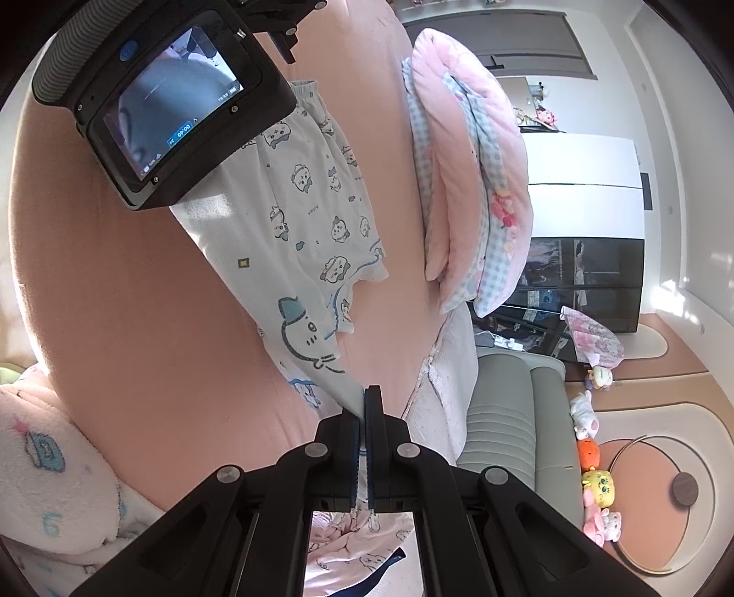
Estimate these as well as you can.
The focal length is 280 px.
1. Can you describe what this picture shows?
A black gripper holds a white garment with cartoon prints over a bed with a peach-coloured sheet, with folded bedding and a row of plush toys in the background.
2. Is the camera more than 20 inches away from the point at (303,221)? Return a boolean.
False
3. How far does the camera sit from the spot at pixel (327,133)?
Approximately 12.8 inches.
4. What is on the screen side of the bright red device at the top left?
The device at the top left is black, not bright red, and its lit screen shows a bluish picture.
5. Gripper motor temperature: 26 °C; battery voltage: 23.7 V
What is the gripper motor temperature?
26 °C
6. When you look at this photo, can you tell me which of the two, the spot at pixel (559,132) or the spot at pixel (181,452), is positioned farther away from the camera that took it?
The spot at pixel (559,132).
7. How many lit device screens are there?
Just one.
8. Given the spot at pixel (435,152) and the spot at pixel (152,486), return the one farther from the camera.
The spot at pixel (435,152).
